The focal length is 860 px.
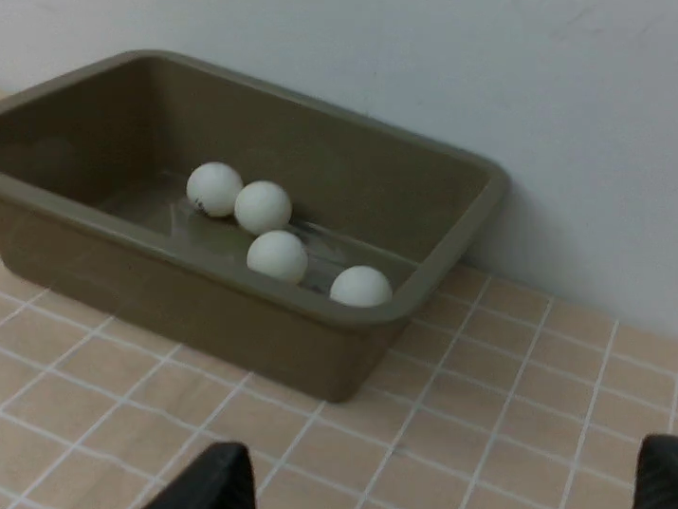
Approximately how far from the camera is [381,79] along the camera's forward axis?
613 millimetres

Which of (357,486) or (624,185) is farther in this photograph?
(624,185)

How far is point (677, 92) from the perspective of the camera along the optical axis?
52.3 cm

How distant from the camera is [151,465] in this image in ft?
1.460

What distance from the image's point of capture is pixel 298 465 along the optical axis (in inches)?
17.89

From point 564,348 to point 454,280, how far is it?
0.096 meters

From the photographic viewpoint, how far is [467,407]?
507 millimetres

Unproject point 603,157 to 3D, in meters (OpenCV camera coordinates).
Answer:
(0.176, -0.065, 0.563)

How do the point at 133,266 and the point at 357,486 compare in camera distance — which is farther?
the point at 133,266

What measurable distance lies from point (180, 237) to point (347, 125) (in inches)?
5.62

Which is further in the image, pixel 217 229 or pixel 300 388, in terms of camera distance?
pixel 217 229

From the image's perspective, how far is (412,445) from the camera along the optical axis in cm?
47.6

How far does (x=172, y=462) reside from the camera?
1.472 feet

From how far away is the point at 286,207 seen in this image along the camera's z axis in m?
0.628

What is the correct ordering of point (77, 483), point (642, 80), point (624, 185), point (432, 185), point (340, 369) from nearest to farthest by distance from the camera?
point (77, 483), point (340, 369), point (642, 80), point (624, 185), point (432, 185)

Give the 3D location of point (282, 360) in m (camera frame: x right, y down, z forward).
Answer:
(-0.032, 0.059, 0.485)

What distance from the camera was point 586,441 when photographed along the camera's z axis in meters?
0.494

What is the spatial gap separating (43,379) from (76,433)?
0.047 metres

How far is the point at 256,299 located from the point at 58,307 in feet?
0.514

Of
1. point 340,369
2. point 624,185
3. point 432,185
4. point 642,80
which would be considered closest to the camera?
point 340,369

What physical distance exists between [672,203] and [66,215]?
0.373 m

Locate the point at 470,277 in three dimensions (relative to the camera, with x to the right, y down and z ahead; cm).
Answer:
(9.7, 1.7, 62.8)

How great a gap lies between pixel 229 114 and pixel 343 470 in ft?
1.014
